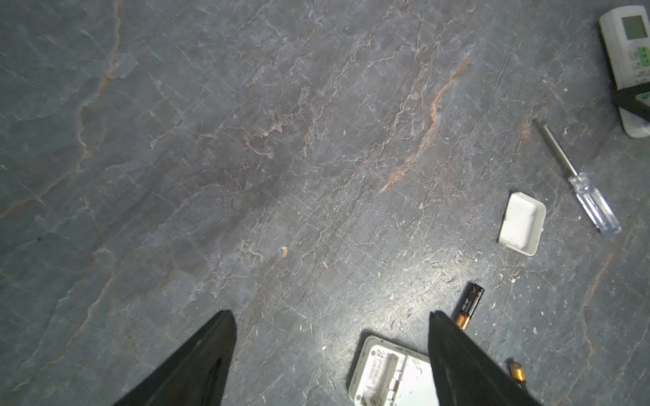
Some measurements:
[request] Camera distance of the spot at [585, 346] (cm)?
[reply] 24.9 cm.
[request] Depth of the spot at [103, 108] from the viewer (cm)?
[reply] 19.5 cm.
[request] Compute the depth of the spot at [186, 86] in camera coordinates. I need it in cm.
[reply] 20.6 cm.
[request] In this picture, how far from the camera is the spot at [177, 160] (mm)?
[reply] 201 mm.
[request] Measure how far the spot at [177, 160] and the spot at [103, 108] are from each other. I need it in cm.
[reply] 7.3 cm.
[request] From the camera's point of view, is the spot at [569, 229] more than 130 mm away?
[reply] Yes.
